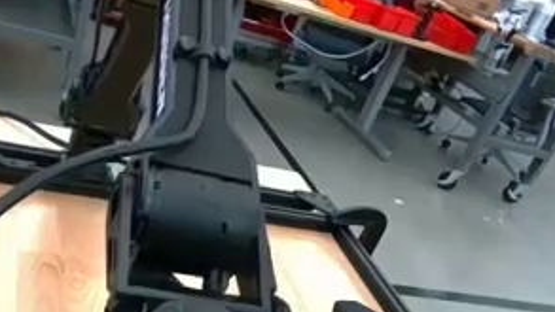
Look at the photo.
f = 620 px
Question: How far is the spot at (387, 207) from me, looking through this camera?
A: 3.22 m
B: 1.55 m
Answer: A

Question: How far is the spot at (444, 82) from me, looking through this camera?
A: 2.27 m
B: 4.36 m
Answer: B

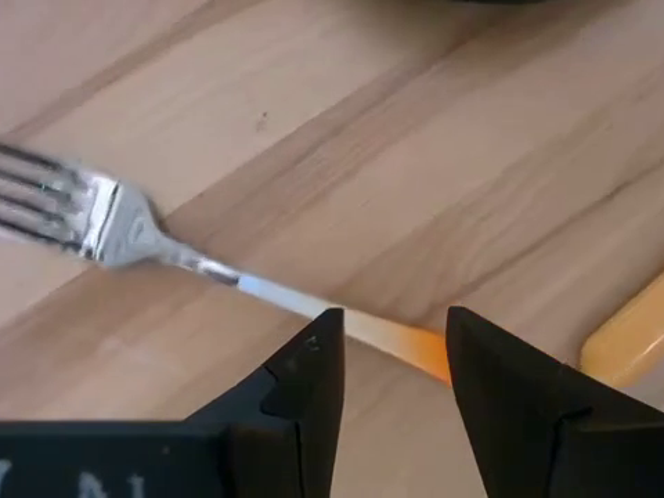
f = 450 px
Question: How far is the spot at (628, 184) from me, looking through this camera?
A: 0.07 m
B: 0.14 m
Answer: B

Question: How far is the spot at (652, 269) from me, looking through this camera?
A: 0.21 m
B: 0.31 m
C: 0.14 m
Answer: C

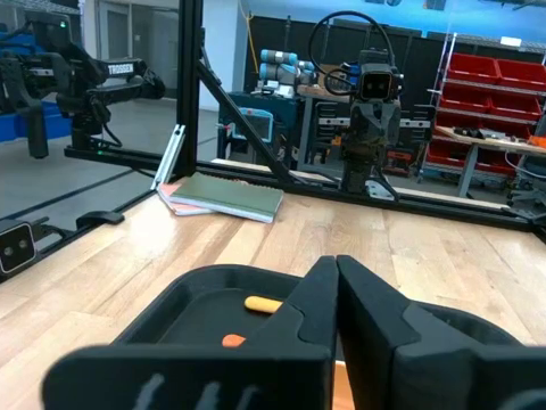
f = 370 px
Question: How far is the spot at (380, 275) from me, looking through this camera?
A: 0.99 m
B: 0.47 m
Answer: B

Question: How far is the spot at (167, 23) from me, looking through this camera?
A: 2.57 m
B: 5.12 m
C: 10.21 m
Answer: B

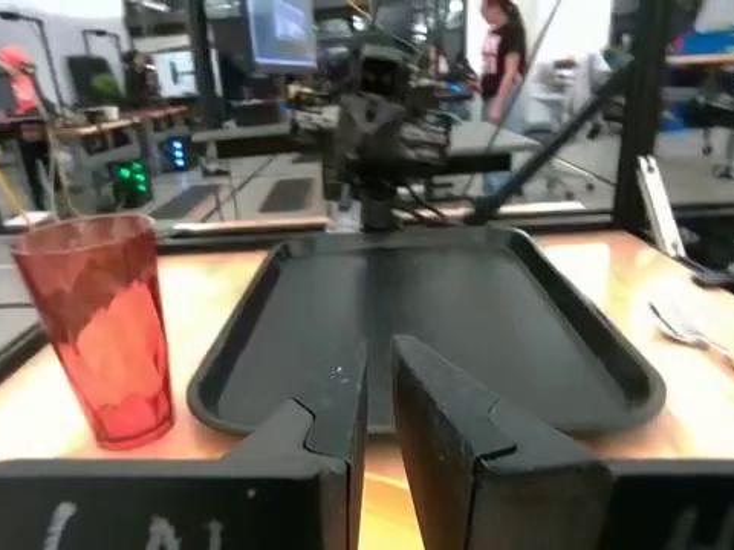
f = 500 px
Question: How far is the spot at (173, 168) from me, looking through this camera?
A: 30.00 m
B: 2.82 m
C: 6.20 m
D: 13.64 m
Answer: C

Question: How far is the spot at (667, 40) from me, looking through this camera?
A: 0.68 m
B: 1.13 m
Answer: A

